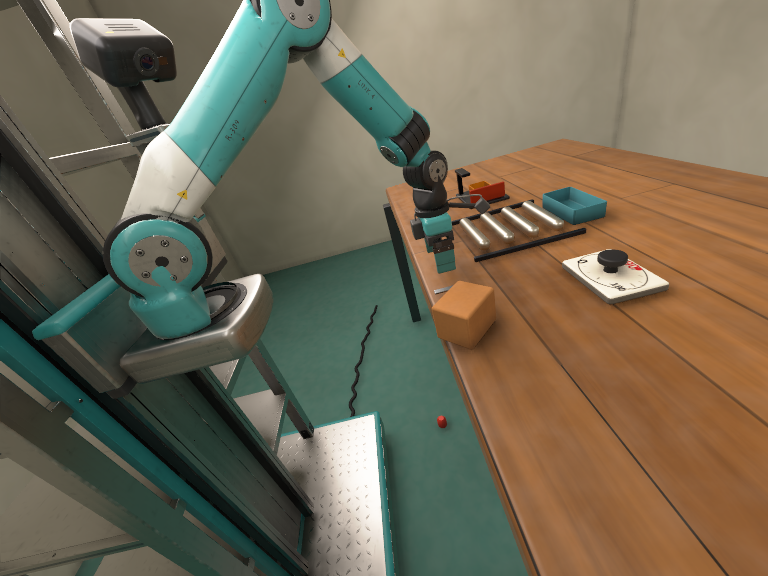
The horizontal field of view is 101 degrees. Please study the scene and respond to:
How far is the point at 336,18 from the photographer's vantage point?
79.95 inches

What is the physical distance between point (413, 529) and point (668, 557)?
886 millimetres

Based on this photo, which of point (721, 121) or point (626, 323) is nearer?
point (626, 323)

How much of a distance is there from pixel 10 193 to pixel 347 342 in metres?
1.489

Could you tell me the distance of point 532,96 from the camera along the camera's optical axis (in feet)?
7.748

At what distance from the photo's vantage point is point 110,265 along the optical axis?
368 mm

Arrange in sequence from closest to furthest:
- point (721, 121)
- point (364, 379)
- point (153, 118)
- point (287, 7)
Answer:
point (287, 7) < point (153, 118) < point (364, 379) < point (721, 121)

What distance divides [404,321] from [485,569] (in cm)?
113.9

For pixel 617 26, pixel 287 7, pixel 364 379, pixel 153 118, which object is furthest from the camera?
pixel 617 26

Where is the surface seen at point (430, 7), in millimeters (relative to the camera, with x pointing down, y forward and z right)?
(-1811, 2045, 300)

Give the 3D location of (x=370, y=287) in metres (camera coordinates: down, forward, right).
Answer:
(-0.004, 2.246, -0.096)

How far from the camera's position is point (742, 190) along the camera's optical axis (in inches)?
28.16

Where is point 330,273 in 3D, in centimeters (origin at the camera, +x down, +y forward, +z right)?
(-11.8, 258.8, -43.7)

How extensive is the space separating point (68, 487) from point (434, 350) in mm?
1349

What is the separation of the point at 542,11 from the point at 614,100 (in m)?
0.877

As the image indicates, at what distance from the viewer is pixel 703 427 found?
34.4 cm

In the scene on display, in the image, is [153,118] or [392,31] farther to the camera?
[392,31]

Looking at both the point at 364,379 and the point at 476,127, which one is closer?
the point at 364,379

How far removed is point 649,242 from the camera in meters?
0.640

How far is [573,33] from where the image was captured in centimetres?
218.6

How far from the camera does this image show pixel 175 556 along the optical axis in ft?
1.721

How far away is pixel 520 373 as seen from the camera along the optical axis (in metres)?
0.458

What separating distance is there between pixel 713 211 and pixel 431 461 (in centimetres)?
105.2
